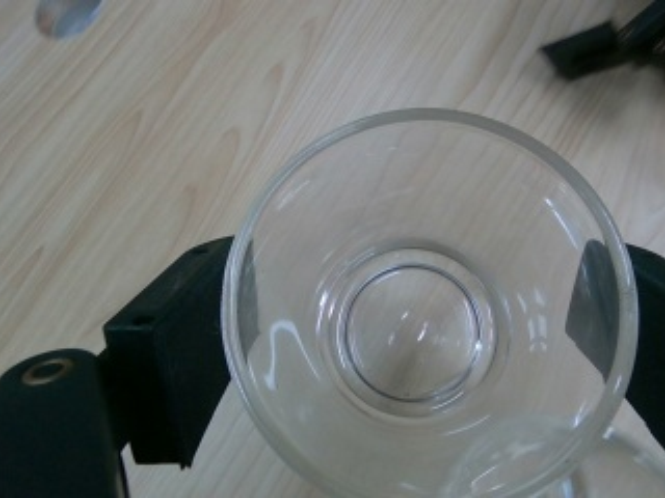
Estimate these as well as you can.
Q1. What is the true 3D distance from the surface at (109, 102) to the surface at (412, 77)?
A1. 19.2 cm or so.

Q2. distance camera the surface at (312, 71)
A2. Around 27.4 cm.

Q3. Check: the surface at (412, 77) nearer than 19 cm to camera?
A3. nope

